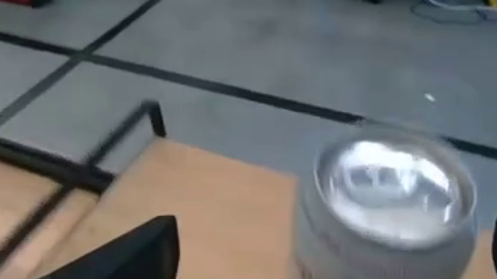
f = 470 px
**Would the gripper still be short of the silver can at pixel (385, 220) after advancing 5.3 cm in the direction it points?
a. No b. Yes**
a

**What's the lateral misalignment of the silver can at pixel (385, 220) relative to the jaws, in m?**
Right 0.017 m

